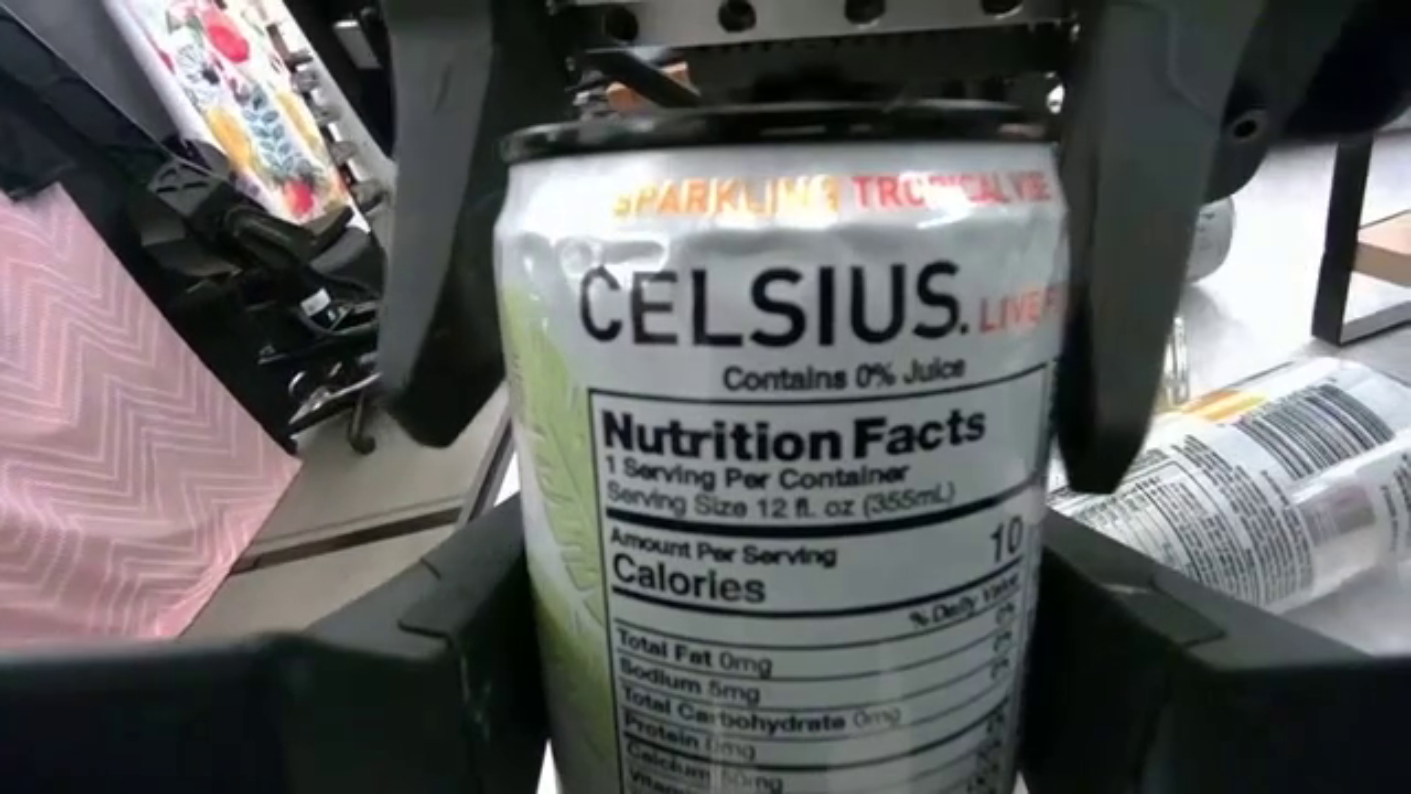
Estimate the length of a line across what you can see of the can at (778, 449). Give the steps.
Real size ≈ 5.1 cm
Edge pixels: (518, 452), (1045, 447)
Size in the image = sqrt((1045 - 518)^2 + (452 - 447)^2) = 527 px
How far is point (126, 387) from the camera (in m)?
1.80
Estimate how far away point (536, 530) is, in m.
0.07
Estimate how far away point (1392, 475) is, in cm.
16.4
